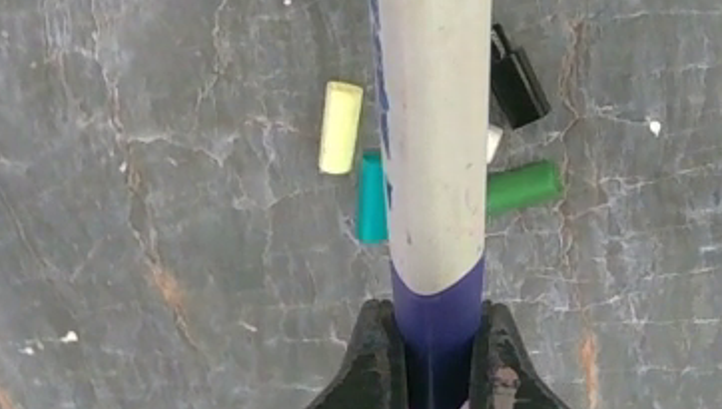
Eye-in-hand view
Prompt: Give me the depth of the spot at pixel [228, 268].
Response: Maybe 344 mm.

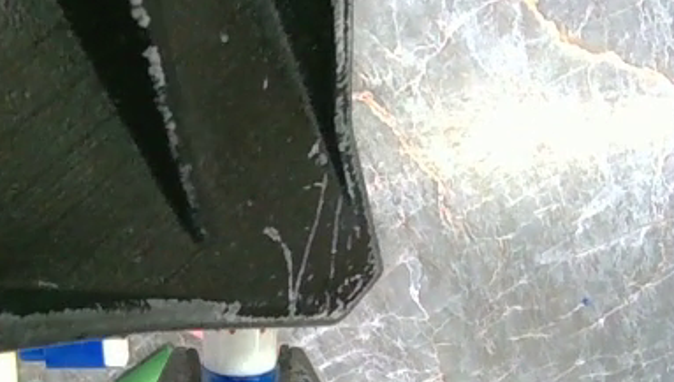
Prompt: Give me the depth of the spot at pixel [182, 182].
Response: Maybe 72 mm.

